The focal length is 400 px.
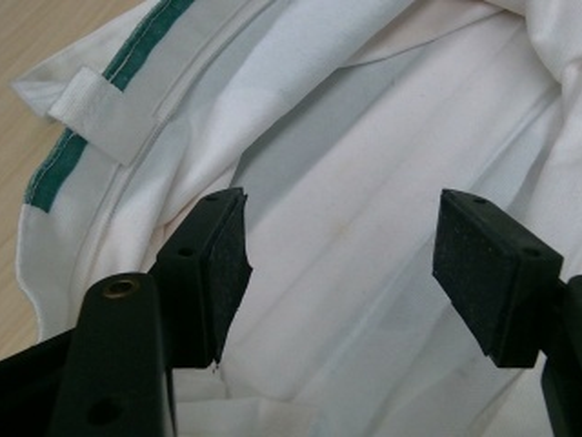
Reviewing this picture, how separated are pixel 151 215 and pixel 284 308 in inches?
2.90

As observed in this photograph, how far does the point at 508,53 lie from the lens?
196 millimetres

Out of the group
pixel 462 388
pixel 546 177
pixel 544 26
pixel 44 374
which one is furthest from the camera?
pixel 544 26

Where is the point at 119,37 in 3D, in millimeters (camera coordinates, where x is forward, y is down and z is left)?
(269, -121, 114)

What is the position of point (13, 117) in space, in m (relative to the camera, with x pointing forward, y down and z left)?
(0.286, -0.071, 0.193)

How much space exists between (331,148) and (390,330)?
98 mm

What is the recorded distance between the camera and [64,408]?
0.051 metres

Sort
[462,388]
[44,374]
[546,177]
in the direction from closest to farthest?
[44,374]
[462,388]
[546,177]

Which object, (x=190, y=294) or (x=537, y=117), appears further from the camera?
(x=537, y=117)

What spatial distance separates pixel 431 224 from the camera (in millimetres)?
181

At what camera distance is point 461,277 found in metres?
0.095

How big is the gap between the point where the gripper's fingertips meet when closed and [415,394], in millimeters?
69

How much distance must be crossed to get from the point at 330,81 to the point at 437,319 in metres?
0.141

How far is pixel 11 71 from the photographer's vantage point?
30.3 cm

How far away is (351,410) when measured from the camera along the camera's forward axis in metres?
0.154

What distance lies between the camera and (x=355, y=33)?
0.185 metres

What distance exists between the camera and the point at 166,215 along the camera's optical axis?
18.2 cm

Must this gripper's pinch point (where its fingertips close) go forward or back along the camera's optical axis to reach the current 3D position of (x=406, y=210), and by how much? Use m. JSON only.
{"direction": "forward", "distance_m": 0.076}

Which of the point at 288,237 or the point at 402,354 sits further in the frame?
the point at 288,237

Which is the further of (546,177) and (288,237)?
(288,237)

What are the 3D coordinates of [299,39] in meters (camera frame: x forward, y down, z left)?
(0.186, -0.085, -0.004)

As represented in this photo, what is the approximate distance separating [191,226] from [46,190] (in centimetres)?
8.7

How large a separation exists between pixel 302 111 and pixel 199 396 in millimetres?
152

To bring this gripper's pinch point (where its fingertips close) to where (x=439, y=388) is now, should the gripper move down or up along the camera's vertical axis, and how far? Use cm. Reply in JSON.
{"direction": "down", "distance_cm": 5.3}

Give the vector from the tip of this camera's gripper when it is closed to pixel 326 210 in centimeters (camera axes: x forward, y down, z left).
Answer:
(8.9, -0.6, -0.1)

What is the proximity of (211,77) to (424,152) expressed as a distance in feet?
0.360

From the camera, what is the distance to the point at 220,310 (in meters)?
0.088
